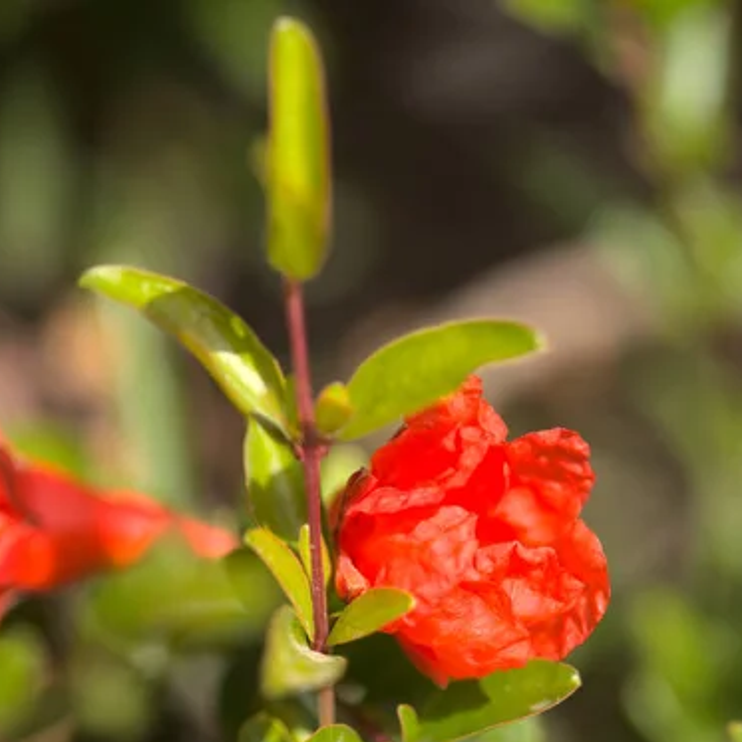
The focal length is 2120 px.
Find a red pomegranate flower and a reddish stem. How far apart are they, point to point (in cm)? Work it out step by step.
Red pomegranate flower: pixel (474, 540), depth: about 26.8 cm
Reddish stem: pixel (309, 470), depth: about 26.4 cm
Gap in the image plane: about 2.2 cm
Depth gap = 26.8 - 26.4 = 0.4 cm
Straight-line distance = sqrt(gap in the image plane^2 + depth gap^2) = sqrt(2.2^2 + 0.4^2) = 2.2 cm
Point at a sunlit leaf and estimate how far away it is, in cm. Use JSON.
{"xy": [297, 154], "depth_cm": 24.8}
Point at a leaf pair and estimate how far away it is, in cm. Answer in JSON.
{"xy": [263, 376], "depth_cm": 26.8}
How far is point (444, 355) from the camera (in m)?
0.26
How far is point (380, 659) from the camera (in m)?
0.30
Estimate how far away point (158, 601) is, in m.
0.32
